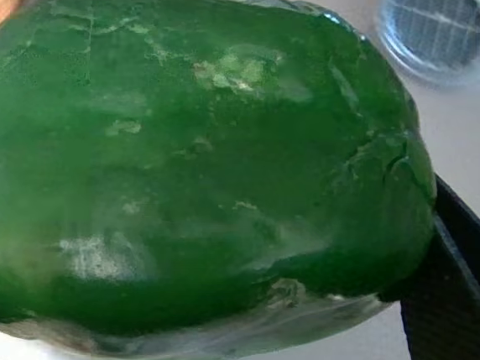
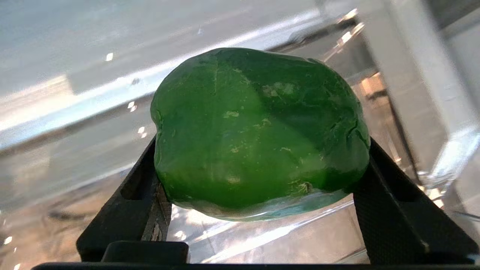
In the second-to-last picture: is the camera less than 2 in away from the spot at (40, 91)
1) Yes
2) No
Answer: 2
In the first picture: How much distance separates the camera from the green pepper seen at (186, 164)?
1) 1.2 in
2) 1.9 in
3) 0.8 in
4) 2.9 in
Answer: 4
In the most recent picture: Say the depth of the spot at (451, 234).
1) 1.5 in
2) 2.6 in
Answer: 2
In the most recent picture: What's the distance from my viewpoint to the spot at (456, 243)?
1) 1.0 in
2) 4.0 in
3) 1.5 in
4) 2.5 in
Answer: 4
